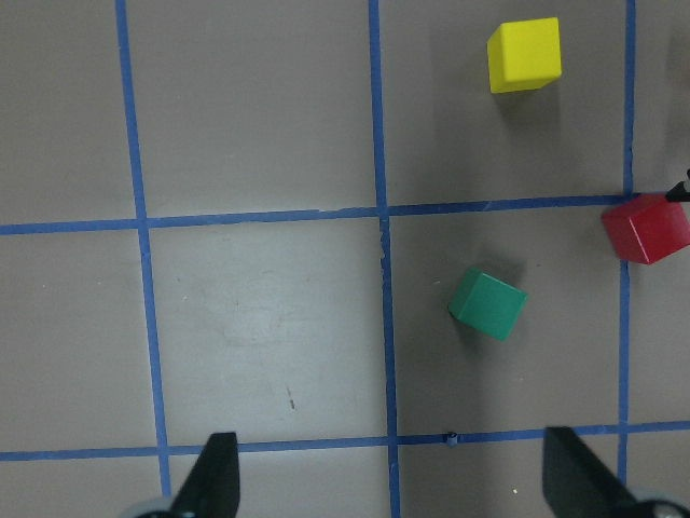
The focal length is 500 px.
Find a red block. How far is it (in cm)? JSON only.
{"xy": [648, 229], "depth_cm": 44.6}
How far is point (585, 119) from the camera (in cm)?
48.2
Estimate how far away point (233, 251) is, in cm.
49.6
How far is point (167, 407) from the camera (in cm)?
51.5
